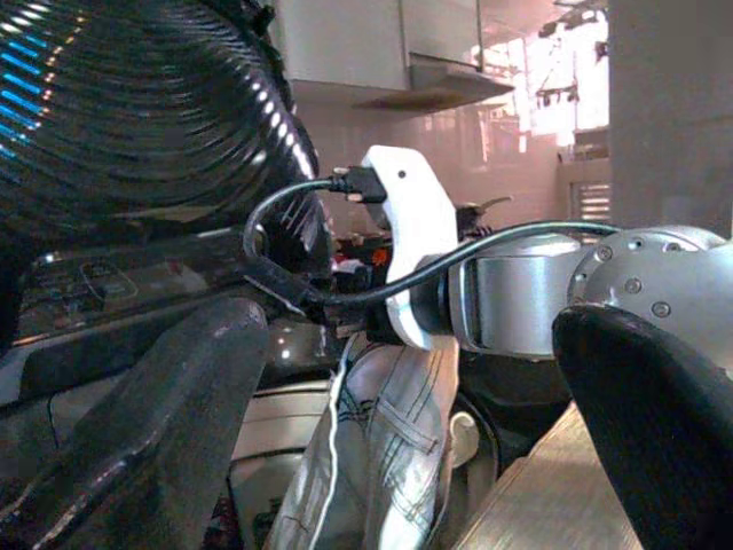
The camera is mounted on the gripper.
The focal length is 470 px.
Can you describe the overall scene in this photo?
A robot arm with a silver joint and a white bracket is holding or hanging over a pale piece of clothing in an indoor space. A glossy black appliance with a ridged, curved surface fills the left side, and a wooden surface is at the lower right. Behind them are pale cabinets, a range hood and a bright window, suggesting a kitchen.
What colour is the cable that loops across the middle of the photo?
The cable is black.
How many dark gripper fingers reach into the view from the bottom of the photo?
Two
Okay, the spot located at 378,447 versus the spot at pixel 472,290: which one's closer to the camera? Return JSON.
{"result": "spot at pixel 472,290"}
